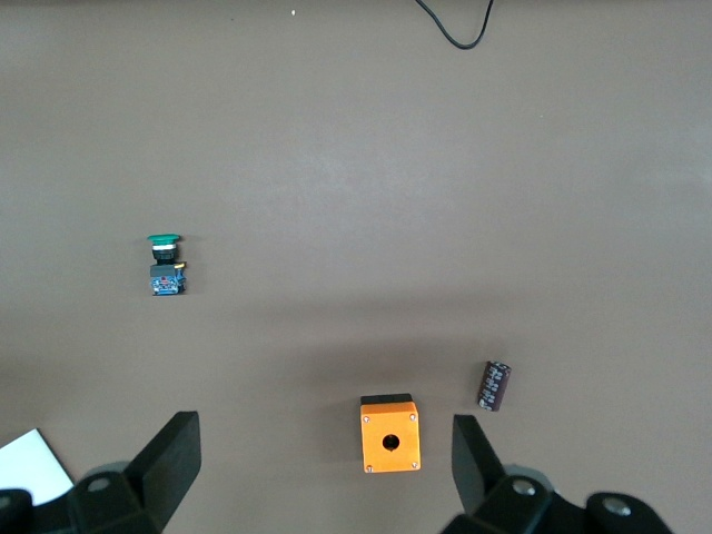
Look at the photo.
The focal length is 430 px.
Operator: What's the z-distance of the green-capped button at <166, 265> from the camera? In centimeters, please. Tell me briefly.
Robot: 55.6 centimeters from the camera.
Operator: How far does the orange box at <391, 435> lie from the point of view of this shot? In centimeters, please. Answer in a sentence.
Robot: The depth is 55.6 centimeters.
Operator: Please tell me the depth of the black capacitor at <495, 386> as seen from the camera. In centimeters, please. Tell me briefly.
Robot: Looks like 58.3 centimeters.
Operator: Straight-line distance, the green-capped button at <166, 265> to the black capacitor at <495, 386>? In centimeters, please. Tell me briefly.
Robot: About 46.6 centimeters, straight-line.
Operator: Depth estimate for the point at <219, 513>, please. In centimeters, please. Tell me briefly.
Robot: About 61.4 centimeters from the camera.
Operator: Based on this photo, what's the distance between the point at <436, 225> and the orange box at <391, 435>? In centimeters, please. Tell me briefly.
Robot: Looks like 28.3 centimeters.
